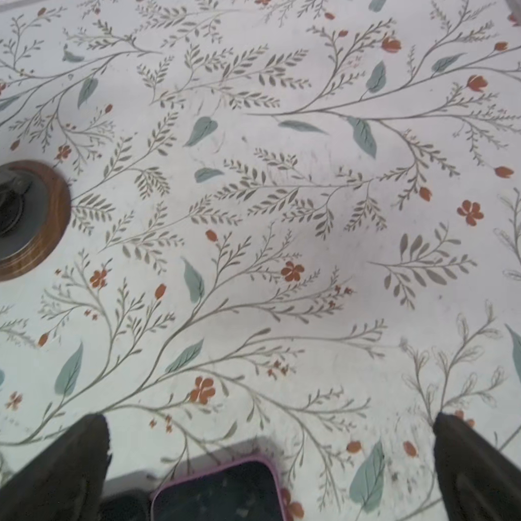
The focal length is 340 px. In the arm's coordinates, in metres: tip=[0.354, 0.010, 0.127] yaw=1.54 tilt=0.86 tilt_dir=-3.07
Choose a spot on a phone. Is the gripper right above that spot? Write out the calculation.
Phone: pixel (216, 511)
Spot straight below the gripper: (292, 408)
Error right in the picture ≈ -0.042 m
Error up in the picture ≈ -0.046 m
Picture right, in the arm's axes = (cos(yaw), sin(yaw)) = (cos(1.54), sin(1.54)) = (0.031, 1.000)
Picture up, in the arm's axes = (-sin(yaw), cos(yaw)) = (-1.000, 0.031)
Move = error right × picture right + error up × picture up = -0.042 × (0.031, 1.000) + (-0.046) × (-1.000, 0.031) = (0.045, -0.043) m
Target = tip + move = (0.354, 0.010) + (0.045, -0.043) = (0.399, -0.033) m
Distance to move = √(0.045² + (-0.043)²) = 0.062 m
Lined up (within 0.02 m)? 0.062 ≥ 0.02, so no
